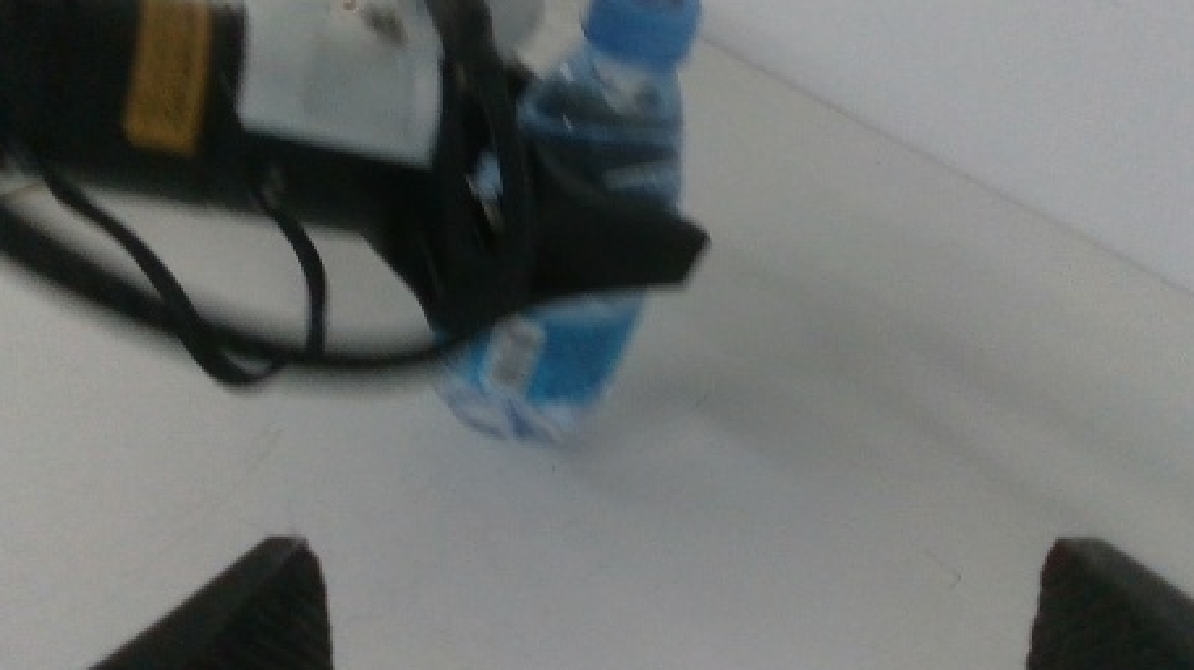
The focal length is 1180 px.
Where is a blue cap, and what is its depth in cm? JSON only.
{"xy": [642, 9], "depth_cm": 31.6}
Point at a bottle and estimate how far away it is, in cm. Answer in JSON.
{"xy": [527, 378], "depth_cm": 38.0}
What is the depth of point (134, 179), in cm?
28.4
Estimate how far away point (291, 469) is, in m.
0.42
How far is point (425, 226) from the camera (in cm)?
30.3
